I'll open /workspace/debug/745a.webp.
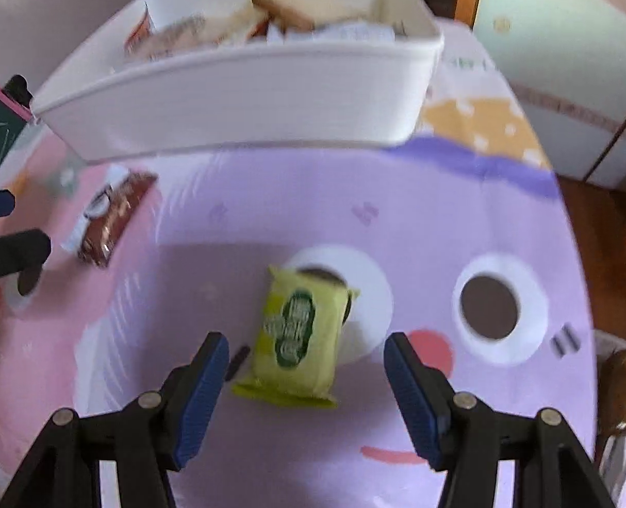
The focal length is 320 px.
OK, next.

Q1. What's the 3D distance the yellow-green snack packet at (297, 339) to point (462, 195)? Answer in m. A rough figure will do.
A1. 0.14 m

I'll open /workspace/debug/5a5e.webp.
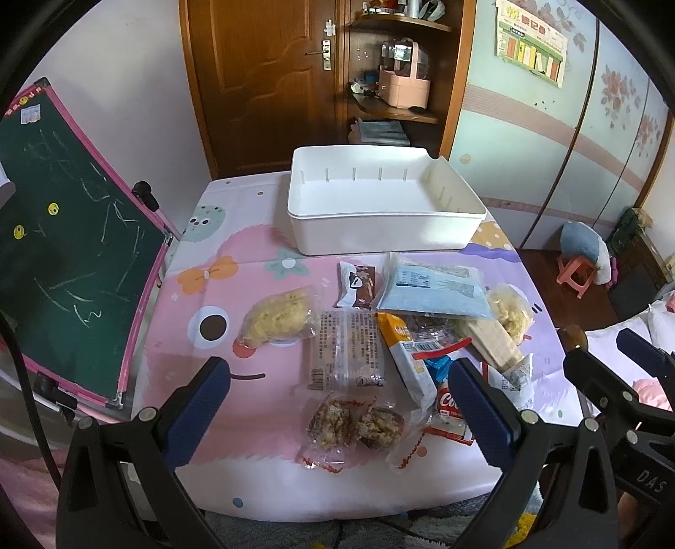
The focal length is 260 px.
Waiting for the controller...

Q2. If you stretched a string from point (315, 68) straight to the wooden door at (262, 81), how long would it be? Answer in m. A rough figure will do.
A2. 0.30 m

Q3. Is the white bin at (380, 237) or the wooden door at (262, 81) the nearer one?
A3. The white bin

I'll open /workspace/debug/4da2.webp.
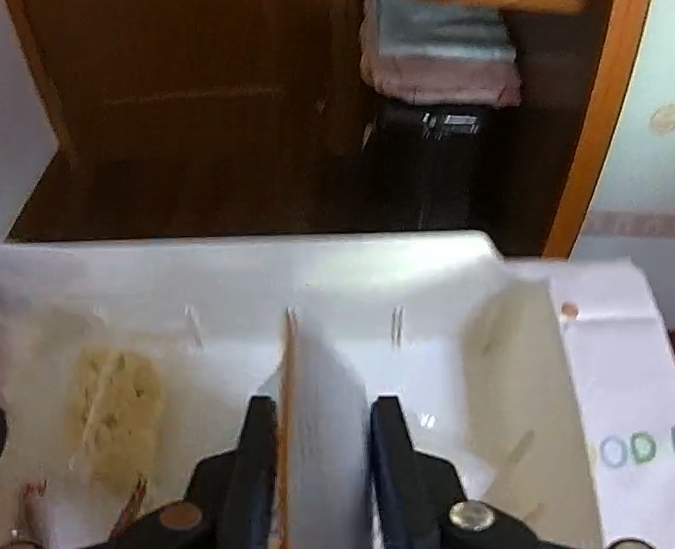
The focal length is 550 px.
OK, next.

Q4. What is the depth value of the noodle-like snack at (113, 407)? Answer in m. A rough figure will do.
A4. 0.27 m

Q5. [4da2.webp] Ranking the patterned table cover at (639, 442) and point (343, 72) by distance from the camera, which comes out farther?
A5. Point (343, 72)

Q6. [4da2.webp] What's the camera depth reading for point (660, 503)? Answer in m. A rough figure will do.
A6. 0.24 m

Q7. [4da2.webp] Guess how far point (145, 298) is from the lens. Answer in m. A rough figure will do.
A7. 0.29 m

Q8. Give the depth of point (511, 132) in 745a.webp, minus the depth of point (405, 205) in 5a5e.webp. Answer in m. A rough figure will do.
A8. -0.28 m

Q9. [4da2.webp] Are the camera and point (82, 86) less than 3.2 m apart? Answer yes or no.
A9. Yes

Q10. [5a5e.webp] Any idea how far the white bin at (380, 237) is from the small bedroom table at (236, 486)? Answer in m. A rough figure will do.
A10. 0.38 m

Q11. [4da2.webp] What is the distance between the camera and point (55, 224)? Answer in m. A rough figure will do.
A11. 1.36 m

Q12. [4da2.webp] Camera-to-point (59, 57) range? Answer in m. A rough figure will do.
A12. 1.25 m

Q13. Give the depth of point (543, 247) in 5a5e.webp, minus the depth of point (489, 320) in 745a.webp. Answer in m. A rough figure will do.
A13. 1.21 m

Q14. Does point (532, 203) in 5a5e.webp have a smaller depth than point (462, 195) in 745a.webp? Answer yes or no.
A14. No

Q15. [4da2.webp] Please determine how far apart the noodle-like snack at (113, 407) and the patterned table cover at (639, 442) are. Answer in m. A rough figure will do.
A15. 0.30 m

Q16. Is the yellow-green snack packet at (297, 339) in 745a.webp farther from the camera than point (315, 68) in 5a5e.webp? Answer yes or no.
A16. No

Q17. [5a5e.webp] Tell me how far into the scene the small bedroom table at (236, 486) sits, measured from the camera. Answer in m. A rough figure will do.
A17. 0.21 m

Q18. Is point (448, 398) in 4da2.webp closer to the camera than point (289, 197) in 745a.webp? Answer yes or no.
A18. No

